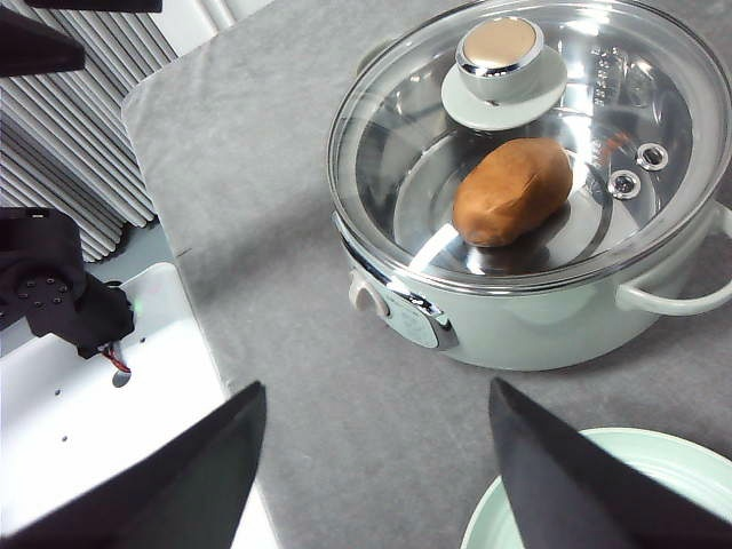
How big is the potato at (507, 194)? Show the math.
Actual span ≈ 8.9 cm
Edges: (458, 229), (565, 153)
Span in the image = √((565 - 458)² + (229 - 153)²) = 131 px
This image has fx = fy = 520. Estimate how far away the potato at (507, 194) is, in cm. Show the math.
Distance from the camera = focal length × actual span / span in the image = 520 × 8.9 / 131 = 35.3 cm
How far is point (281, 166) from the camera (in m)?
0.560
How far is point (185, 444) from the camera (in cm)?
9.2
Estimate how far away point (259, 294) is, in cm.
48.3
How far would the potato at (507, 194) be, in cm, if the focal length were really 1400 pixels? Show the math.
Distance from the camera = focal length × actual span / span in the image = 1400 × 8.9 / 131 = 95.1 cm
